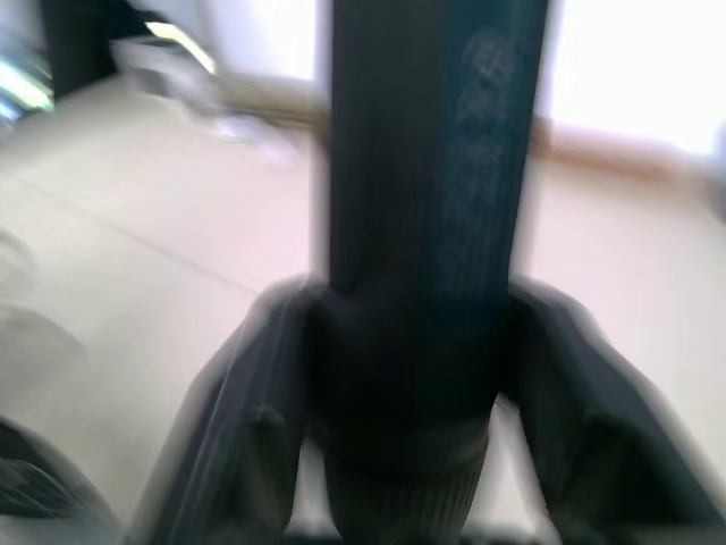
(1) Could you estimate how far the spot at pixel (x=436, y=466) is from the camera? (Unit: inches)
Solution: 3 inches
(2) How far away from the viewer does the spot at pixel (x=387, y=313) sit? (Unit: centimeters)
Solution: 7 centimeters
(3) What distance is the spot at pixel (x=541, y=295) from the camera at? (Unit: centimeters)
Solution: 8 centimeters
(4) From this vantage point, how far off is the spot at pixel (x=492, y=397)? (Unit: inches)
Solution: 3 inches
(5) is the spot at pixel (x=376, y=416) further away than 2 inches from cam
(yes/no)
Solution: yes
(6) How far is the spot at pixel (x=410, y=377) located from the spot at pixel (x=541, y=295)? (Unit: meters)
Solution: 0.03 meters
